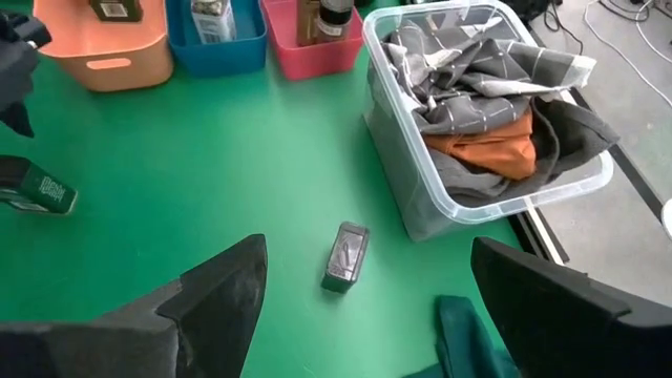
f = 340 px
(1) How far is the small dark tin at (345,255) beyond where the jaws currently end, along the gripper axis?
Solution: 7.4 inches
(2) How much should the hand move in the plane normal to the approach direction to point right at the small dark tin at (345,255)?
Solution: 0.2 inches to the left and 4.6 inches down
